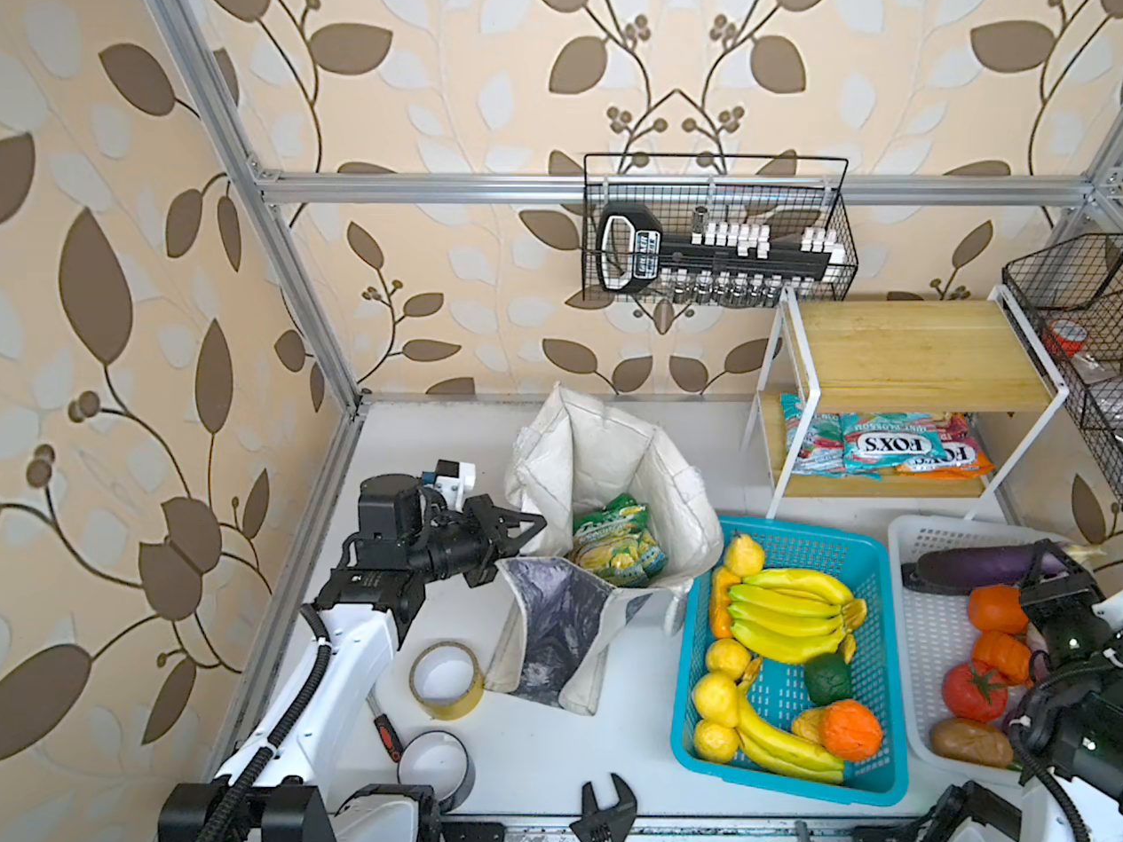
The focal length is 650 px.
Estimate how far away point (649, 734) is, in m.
0.843
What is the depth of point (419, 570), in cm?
64.6
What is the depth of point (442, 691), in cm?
89.2
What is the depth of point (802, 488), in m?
0.889
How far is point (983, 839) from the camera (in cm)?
62.7
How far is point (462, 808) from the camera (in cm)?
79.9
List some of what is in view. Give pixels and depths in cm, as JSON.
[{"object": "white canvas tote bag", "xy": [632, 525], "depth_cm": 91.2}, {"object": "teal plastic basket", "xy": [857, 553], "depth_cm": 91.2}, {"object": "black tape roll", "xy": [448, 806], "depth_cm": 79.7}, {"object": "yellow tape roll", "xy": [462, 709], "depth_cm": 87.8}, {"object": "yellow lemon", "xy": [716, 743], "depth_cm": 79.0}, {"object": "plastic bottle red cap", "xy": [1103, 371], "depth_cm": 83.5}]
